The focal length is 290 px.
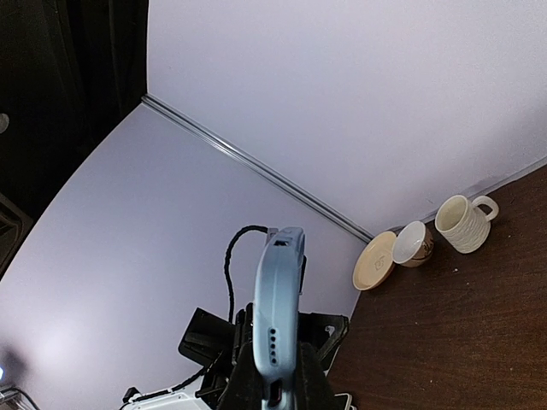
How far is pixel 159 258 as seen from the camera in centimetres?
73.6

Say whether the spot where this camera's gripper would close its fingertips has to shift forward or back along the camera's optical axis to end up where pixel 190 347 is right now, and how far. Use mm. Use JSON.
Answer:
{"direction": "forward", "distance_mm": 237}

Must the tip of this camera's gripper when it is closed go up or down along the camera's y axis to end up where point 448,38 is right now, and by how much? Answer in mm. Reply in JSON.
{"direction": "up", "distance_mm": 337}

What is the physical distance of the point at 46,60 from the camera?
5.086 ft

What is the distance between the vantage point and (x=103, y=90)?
7.477ft

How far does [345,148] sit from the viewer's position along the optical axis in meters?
0.718

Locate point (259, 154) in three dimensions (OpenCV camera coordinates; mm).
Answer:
(-57, -154, 905)

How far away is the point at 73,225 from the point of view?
674mm

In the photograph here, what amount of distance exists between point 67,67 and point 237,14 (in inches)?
85.52

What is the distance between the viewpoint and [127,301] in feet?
2.176

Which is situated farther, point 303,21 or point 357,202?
point 357,202

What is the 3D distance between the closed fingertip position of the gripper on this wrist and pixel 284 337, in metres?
0.030

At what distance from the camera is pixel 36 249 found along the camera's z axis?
60.8 centimetres

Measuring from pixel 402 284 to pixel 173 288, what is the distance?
23.45 inches

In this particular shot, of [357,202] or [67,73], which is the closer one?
[357,202]

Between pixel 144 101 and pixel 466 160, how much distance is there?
97.7cm

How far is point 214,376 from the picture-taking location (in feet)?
1.112

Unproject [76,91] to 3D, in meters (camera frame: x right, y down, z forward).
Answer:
(-1.775, -0.982, 2.004)

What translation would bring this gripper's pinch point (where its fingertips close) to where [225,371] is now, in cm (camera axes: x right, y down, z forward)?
(-7.2, 17.3, 24.9)

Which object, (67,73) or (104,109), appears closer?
(67,73)

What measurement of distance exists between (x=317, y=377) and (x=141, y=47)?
9.897ft

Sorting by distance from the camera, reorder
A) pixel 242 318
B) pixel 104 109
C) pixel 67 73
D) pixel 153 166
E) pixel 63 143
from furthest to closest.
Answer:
1. pixel 104 109
2. pixel 63 143
3. pixel 67 73
4. pixel 153 166
5. pixel 242 318

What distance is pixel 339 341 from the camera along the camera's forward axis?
0.244 metres

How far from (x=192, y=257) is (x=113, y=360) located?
36.5cm

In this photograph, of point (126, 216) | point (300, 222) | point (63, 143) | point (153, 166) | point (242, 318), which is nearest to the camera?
point (242, 318)

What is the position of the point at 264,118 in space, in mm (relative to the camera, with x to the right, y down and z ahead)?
(-36, -230, 766)

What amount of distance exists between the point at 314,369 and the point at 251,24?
25.40 inches
